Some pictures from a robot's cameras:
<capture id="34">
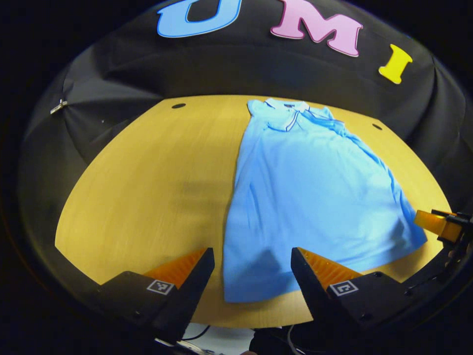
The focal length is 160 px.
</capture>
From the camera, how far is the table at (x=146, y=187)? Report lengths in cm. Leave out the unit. 24.2
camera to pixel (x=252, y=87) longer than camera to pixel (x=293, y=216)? yes
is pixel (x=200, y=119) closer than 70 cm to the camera yes
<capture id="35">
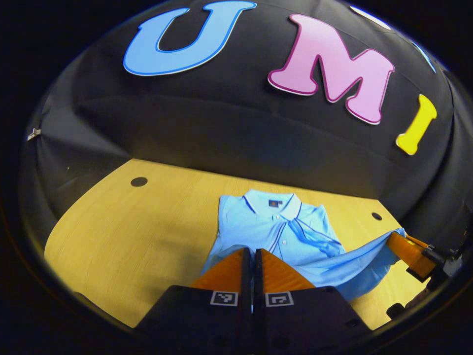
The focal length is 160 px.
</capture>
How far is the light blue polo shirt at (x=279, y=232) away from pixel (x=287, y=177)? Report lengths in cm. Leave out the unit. 21.7
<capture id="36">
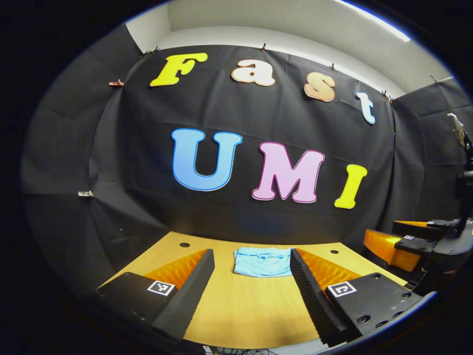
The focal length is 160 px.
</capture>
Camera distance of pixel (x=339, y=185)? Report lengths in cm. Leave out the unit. 76.8
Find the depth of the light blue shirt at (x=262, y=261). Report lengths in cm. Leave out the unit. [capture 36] 62.4
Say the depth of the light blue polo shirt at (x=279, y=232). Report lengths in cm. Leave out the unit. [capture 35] 31.4
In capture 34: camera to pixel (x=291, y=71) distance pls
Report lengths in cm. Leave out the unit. 43.3
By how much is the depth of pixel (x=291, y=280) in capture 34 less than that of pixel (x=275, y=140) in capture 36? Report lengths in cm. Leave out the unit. 59.3
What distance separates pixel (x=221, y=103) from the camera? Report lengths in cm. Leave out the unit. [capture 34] 50.2
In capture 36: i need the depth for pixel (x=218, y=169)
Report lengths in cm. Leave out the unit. 72.5
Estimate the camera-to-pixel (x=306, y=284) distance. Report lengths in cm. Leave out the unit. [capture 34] 8.1
